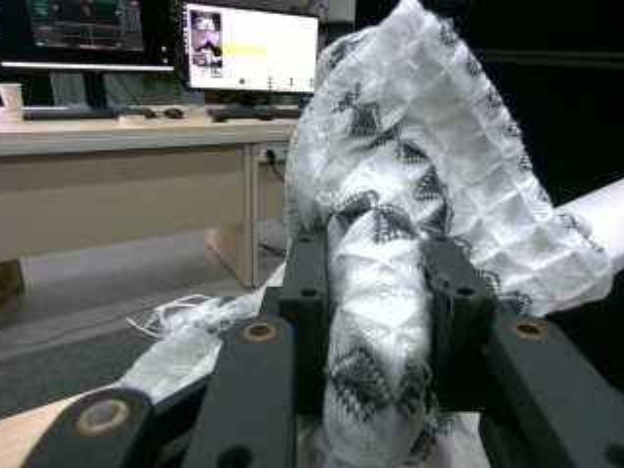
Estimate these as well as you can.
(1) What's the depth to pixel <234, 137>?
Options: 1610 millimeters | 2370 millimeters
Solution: 1610 millimeters
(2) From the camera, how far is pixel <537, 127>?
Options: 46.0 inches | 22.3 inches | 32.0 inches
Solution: 46.0 inches
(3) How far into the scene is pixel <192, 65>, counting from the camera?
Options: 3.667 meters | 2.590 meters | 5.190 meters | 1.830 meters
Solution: 1.830 meters
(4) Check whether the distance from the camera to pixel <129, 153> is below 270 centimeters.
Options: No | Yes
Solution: Yes
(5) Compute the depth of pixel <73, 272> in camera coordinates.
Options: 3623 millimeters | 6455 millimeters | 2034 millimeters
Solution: 2034 millimeters
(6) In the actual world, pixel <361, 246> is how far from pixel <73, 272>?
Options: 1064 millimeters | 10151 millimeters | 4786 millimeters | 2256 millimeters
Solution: 2256 millimeters
